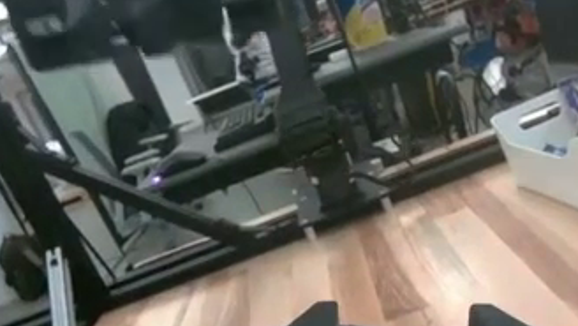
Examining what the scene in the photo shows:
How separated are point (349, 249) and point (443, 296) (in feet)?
0.660

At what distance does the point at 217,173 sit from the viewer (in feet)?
4.023

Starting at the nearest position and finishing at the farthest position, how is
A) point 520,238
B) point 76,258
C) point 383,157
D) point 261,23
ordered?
1. point 261,23
2. point 520,238
3. point 76,258
4. point 383,157

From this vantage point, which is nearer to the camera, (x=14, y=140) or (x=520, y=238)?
(x=520, y=238)

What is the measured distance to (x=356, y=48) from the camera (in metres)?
1.542

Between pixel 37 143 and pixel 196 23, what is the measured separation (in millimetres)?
417

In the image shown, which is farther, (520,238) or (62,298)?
(62,298)

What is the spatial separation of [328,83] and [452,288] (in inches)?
31.99

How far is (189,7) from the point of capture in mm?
417

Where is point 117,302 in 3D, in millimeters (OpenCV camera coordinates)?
(-232, 191, 791)

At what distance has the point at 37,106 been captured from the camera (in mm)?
4230

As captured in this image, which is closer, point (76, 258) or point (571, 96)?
point (571, 96)

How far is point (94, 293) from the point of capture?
78.5cm

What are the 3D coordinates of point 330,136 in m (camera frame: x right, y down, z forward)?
(0.055, -0.032, 0.734)

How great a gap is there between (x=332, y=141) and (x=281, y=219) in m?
0.167

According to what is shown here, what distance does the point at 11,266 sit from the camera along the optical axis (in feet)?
12.938

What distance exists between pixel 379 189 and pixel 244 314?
257mm

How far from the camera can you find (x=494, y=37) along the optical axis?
4.360 m

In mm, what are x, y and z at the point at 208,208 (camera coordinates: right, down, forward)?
(-165, 99, 1227)

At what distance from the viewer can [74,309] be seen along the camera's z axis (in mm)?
770

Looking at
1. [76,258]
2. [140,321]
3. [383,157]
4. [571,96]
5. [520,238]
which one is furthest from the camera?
[383,157]

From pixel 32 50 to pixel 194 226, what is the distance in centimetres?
37.2

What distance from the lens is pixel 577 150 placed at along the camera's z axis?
0.487 m
